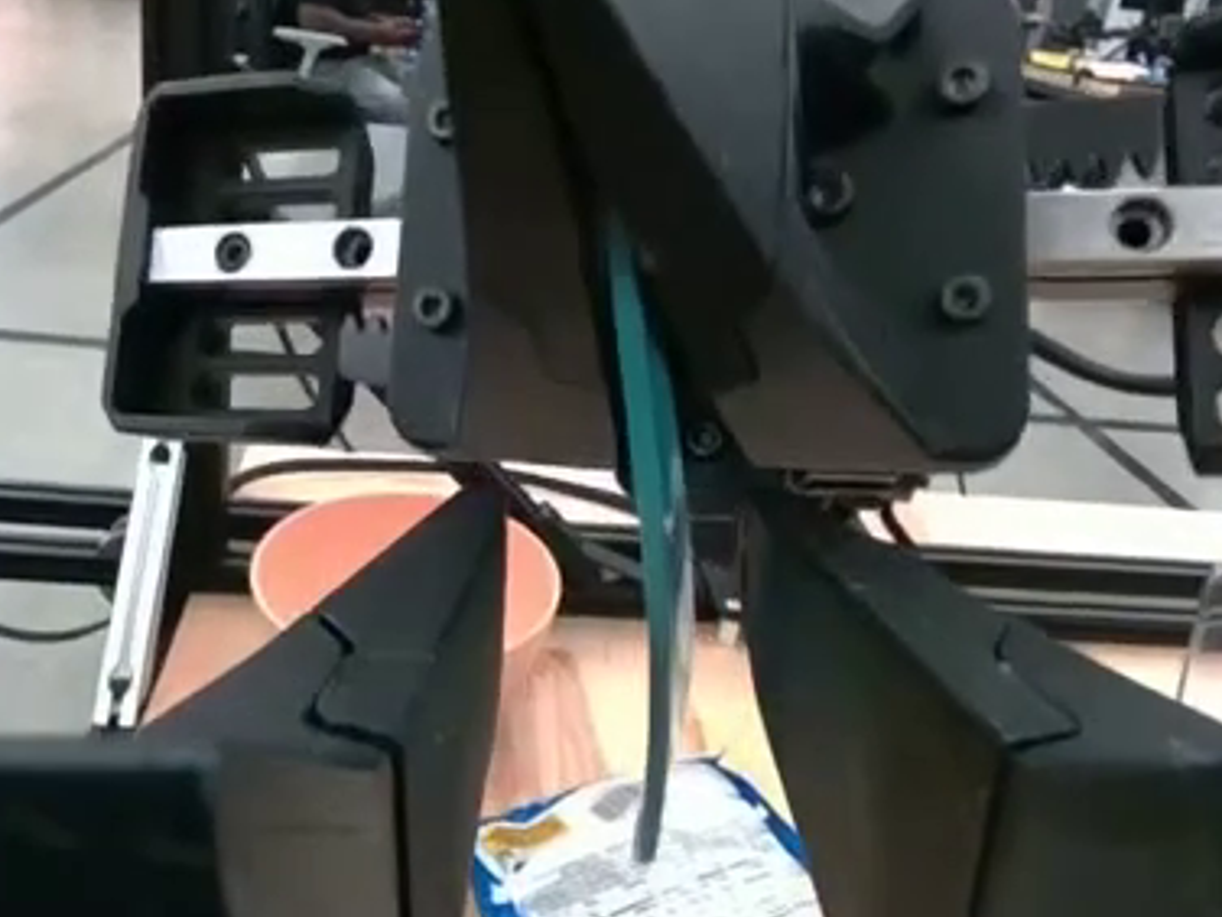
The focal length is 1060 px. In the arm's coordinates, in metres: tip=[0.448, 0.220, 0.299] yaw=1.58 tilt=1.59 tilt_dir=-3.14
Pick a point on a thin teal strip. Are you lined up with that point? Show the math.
Thin teal strip: pixel (645, 460)
Going straight down, the gripper lands at: (627, 526)
Error right in the picture ≈ 0.001 m
Error up in the picture ≈ 0.006 m
Picture right, in the arm's axes = (cos(yaw), sin(yaw)) = (cos(1.58), sin(1.58)) = (-0.009, 1.000)
Picture up, in the arm's axes = (-sin(yaw), cos(yaw)) = (-1.000, -0.009)
Move = error right · picture right + error up · picture up = 0.001 · (-0.009, 1.000) + 0.006 · (-1.000, -0.009) = (-0.006, 0.001) m
New position = tip + move = (0.448, 0.220) + (-0.006, 0.001) = (0.442, 0.221) m
Length of the move = √((-0.006)² + 0.001²) = 0.006 m
Lined up (within 0.02 m)? 0.006 < 0.02, so yes
